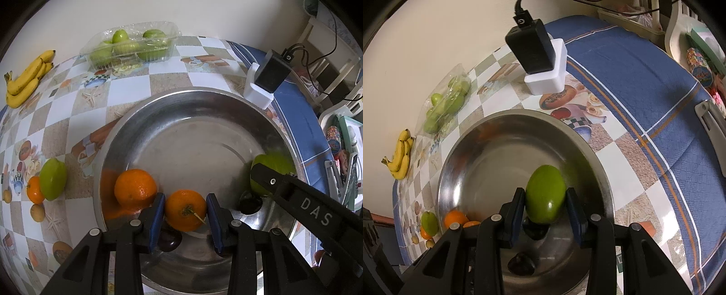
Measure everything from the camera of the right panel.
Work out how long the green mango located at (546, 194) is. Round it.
5 cm
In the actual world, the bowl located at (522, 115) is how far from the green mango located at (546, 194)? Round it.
9 cm
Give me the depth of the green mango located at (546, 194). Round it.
11 cm
